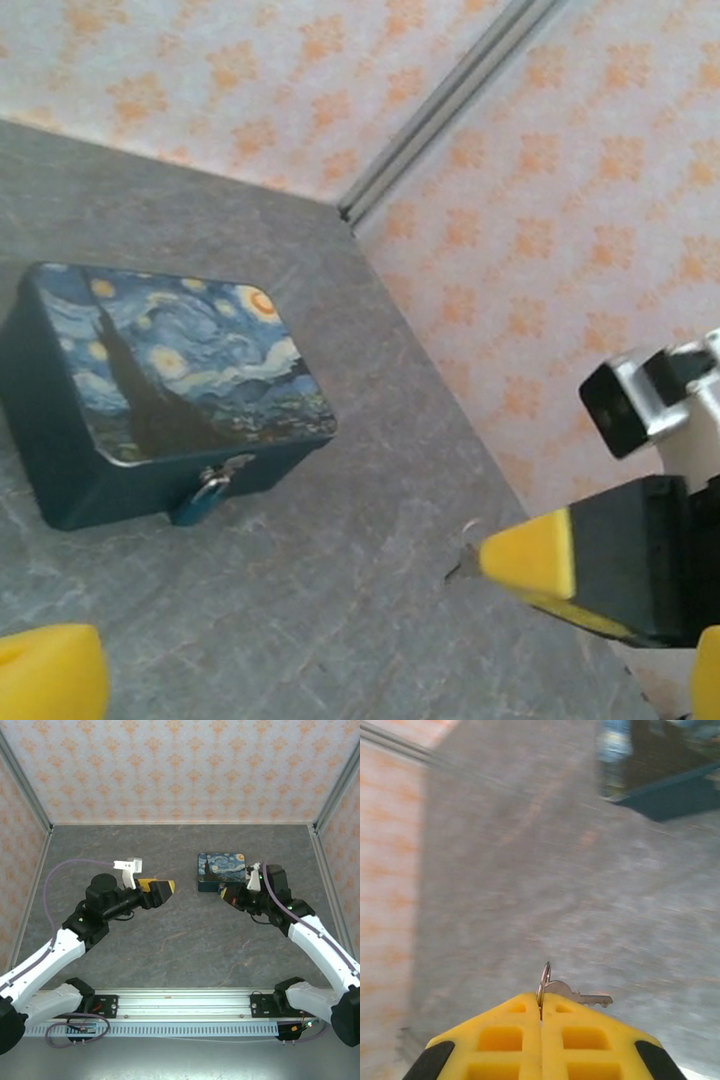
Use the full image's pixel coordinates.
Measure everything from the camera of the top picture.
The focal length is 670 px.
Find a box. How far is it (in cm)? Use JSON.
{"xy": [169, 381], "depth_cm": 36.8}
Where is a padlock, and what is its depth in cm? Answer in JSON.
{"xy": [205, 494], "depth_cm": 39.7}
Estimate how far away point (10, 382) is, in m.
0.363
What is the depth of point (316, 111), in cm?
73.1
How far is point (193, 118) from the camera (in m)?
0.648
